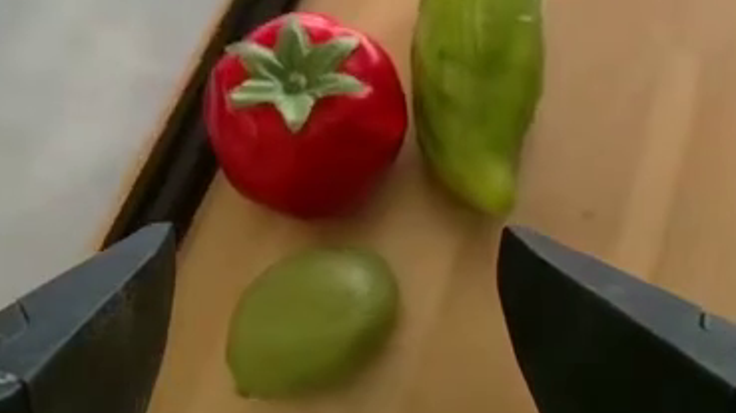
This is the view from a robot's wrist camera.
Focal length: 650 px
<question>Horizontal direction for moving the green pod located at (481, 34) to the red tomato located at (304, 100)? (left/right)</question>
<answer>left</answer>
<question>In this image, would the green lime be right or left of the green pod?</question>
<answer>left</answer>
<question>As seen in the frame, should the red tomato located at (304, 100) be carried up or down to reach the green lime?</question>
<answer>down</answer>
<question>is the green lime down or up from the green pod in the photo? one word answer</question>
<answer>down</answer>
